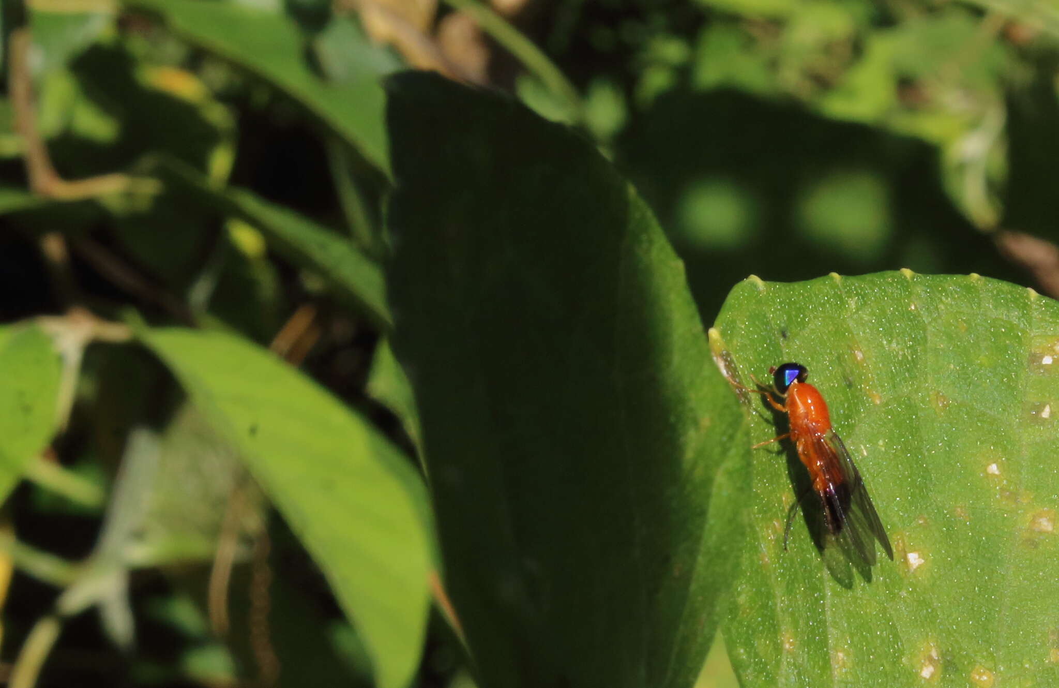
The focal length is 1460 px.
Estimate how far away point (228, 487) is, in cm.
12.4
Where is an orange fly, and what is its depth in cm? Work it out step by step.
Position in the image: (825, 462)
Edges: (778, 367), (874, 564)
Size in pixels = √((874 − 778)² + (564 − 367)²) = 219 px
Actual size ≈ 1.1 cm
Depth = focal length × actual size ÷ size in pixels = 1460 × 1.1 ÷ 219 = 7.3 cm
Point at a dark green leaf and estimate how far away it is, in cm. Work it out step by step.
Position in the image: (294, 240)
Edges: (161, 159), (388, 308)
Size in pixels = √((388 − 161)² + (308 − 159)²) = 272 px
Actual size ≈ 1.9 cm
Depth = focal length × actual size ÷ size in pixels = 1460 × 1.9 ÷ 272 = 10.2 cm
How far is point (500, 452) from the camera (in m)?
0.07
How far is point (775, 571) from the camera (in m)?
0.07
